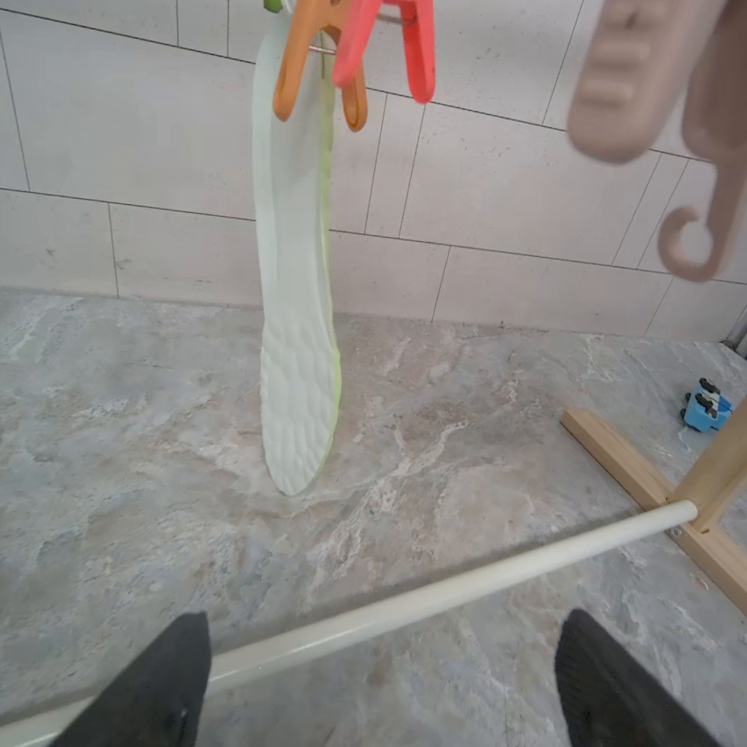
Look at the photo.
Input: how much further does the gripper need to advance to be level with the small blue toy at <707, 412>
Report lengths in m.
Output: 0.301 meters
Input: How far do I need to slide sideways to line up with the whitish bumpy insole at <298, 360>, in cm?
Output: Left: 4.5 centimeters
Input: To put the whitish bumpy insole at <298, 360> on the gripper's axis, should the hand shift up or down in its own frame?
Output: Down
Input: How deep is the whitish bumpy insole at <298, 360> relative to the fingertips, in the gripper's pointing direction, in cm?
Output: 15.6 centimeters
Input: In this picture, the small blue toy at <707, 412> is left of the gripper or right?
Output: Right
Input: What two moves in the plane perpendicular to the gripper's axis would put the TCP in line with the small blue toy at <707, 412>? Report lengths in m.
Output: Right: 0.298 meters / down: 0.146 meters
